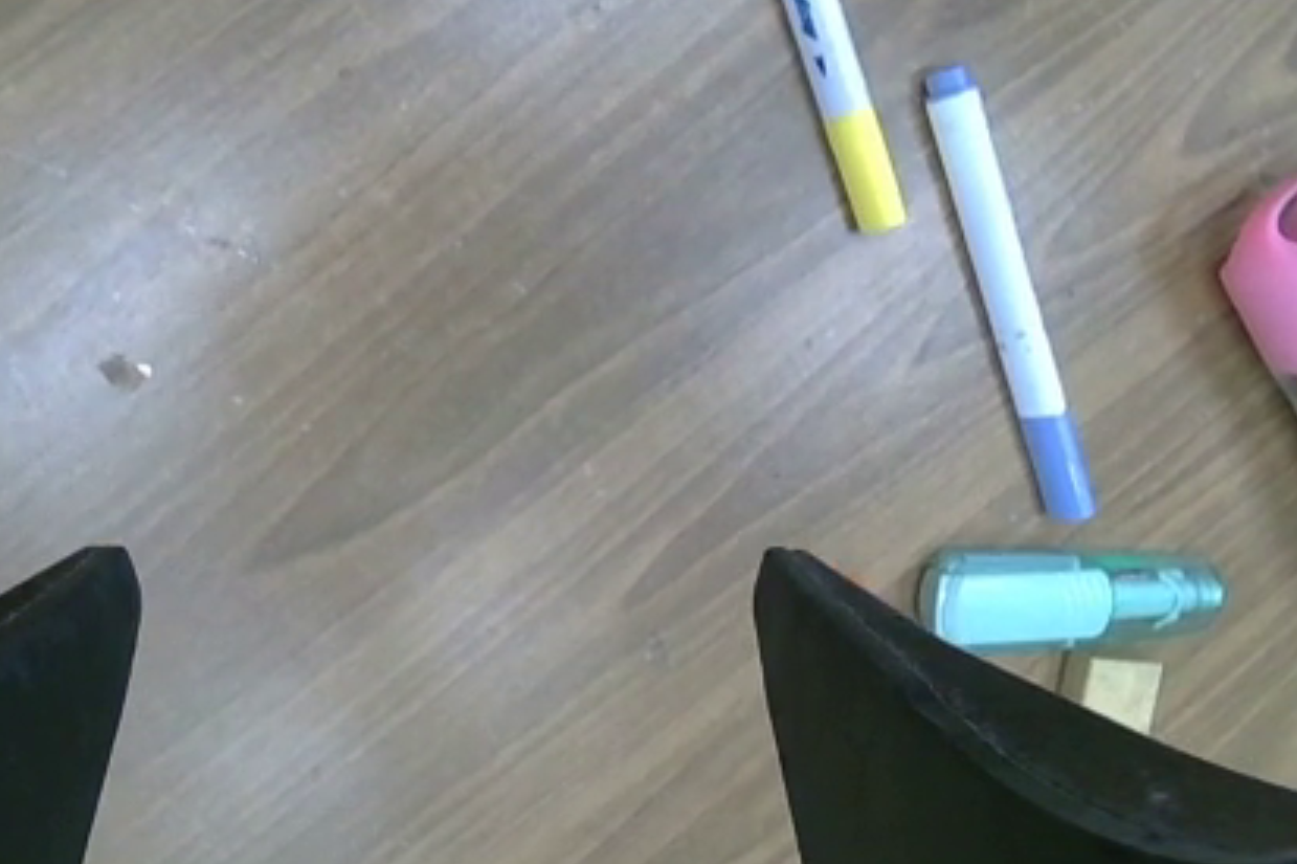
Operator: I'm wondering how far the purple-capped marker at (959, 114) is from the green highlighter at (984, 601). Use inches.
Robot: 5 in
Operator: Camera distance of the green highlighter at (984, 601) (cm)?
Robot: 32 cm
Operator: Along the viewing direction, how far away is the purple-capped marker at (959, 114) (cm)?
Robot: 30 cm
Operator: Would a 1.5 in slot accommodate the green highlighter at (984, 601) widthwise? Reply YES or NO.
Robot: YES
